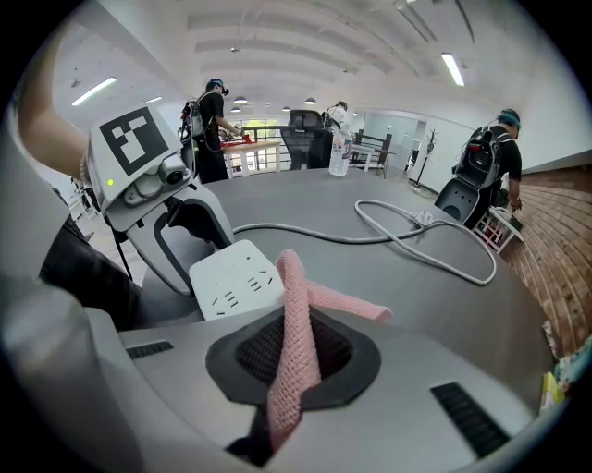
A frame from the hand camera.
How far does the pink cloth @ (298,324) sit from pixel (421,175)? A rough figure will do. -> approx. 5.66 meters
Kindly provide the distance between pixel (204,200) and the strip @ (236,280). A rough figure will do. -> approx. 0.11 meters
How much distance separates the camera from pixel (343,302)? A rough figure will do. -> approx. 0.12 meters
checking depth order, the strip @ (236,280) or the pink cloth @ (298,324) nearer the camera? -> the pink cloth
